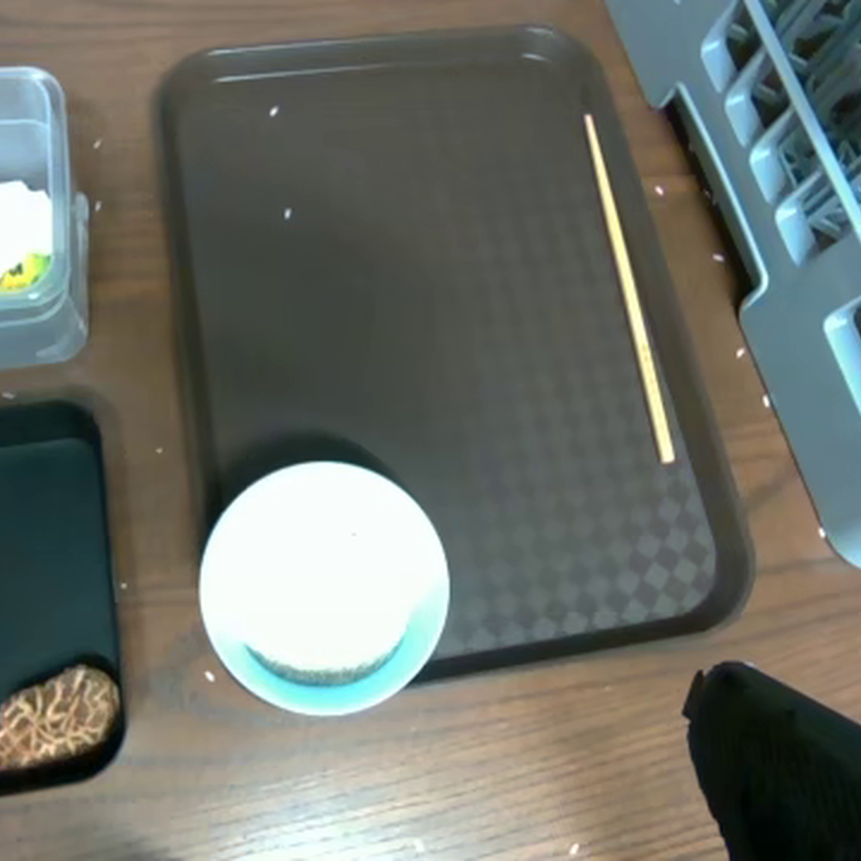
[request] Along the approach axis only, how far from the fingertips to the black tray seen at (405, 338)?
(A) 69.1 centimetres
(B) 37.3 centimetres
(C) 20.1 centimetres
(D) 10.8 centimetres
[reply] B
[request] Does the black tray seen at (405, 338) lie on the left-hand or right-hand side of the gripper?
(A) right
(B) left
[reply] A
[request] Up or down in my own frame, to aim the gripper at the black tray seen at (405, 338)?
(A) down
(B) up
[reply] A
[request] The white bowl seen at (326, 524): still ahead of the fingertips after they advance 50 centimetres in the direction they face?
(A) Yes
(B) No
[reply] B
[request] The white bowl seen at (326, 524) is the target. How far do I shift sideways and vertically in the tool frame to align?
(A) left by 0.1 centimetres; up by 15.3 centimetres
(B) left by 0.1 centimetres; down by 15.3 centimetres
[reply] B
